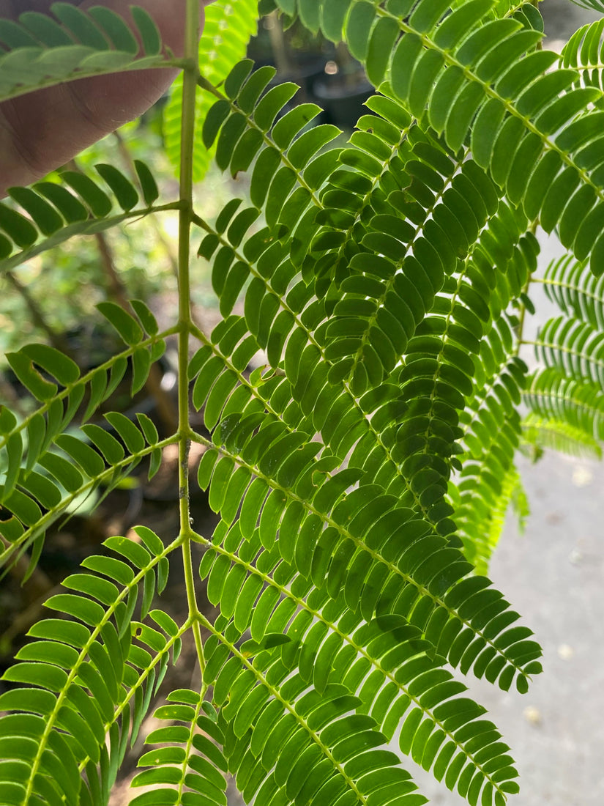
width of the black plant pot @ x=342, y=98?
~22 cm

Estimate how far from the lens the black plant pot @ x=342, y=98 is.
~375 cm

